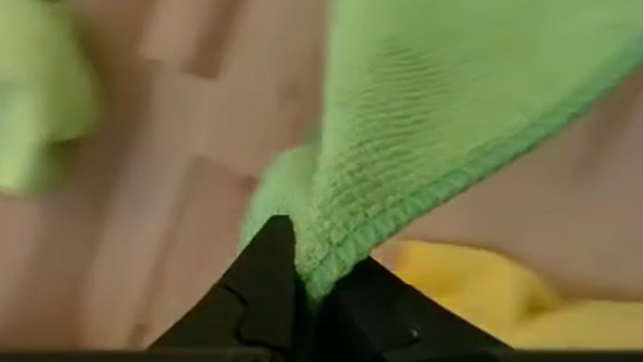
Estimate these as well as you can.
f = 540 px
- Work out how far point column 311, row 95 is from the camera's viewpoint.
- 11.4 inches.
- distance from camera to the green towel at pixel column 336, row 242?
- 3.4 inches.
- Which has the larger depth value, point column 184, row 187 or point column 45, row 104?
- Point column 184, row 187.
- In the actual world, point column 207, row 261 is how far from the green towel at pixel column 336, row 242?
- 9.0 inches.
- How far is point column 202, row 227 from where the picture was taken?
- 11.8 inches.
